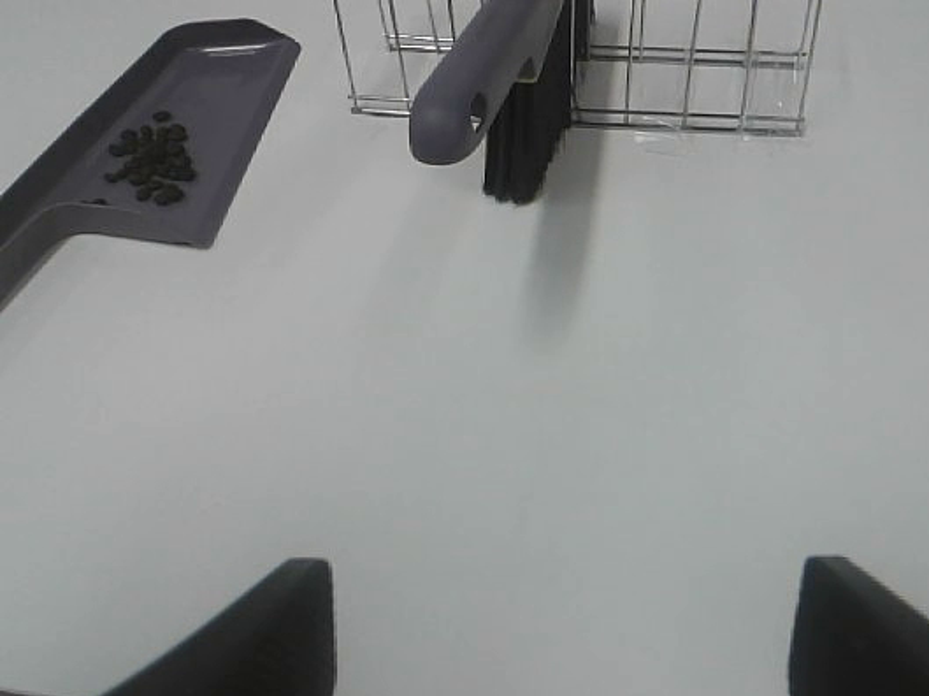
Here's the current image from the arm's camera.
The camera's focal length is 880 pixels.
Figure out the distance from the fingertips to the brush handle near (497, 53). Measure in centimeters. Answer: About 32.9 cm.
